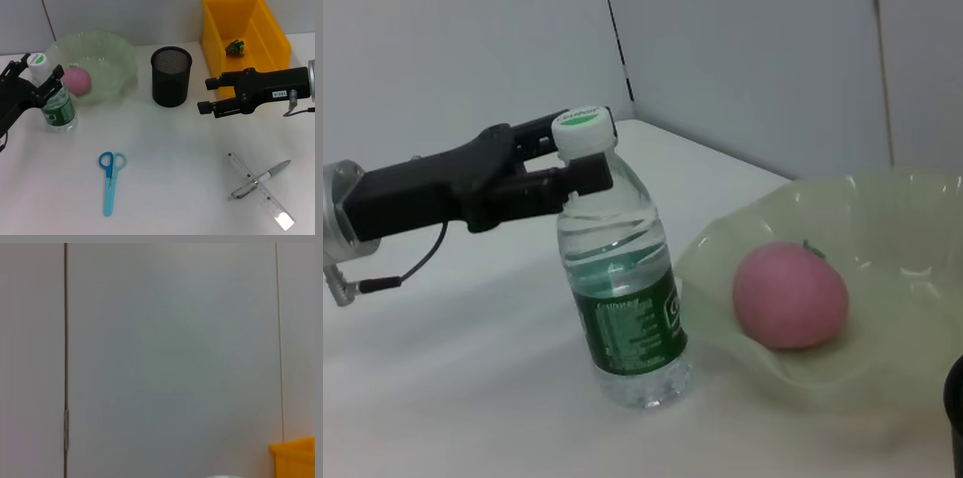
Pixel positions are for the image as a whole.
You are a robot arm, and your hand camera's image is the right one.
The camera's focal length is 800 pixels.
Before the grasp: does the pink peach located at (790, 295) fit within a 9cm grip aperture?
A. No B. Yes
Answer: B
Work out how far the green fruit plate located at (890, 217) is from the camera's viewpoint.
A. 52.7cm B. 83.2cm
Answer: A
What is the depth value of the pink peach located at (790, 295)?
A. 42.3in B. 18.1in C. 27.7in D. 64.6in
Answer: B
